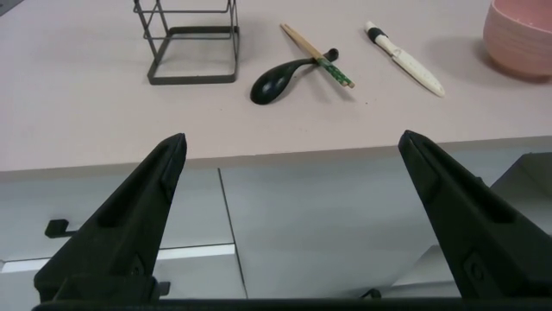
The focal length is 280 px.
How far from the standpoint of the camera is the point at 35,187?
30.2 centimetres

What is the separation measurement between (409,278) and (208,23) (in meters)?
0.85

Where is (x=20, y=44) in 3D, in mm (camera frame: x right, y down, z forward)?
(-397, -177, 435)

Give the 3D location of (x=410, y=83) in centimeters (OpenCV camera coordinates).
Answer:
(18.1, -10.0, 37.3)

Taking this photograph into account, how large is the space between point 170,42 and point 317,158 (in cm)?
31.8

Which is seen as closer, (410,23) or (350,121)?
(350,121)

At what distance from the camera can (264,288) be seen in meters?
0.62

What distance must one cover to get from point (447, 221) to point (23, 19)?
0.71 m

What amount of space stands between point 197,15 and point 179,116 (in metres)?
0.30

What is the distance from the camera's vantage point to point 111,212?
0.276 ft

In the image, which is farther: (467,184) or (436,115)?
(436,115)

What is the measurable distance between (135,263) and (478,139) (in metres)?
0.34

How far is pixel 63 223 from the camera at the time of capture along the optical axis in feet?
1.19

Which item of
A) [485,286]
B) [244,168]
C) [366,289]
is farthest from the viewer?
[366,289]

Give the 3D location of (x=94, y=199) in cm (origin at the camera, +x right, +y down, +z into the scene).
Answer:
(-21.5, 4.9, 33.2)

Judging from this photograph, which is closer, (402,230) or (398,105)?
(398,105)

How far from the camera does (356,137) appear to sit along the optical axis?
29.5 centimetres

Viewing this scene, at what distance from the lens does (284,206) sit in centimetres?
37.2

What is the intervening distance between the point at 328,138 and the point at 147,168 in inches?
8.59

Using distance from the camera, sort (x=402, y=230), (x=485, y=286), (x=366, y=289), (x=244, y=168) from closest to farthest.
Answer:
(x=485, y=286), (x=244, y=168), (x=402, y=230), (x=366, y=289)

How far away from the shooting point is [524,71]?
0.37 meters

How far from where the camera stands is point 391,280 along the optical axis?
715mm

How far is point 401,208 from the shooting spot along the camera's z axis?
0.42 meters
